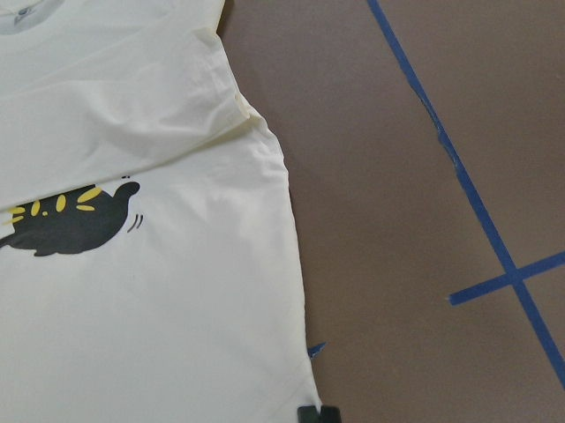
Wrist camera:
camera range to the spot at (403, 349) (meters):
0.355
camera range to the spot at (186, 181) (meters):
0.417
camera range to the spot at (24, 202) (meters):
0.448
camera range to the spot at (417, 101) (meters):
0.403
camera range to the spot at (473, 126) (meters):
0.388
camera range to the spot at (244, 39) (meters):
0.451
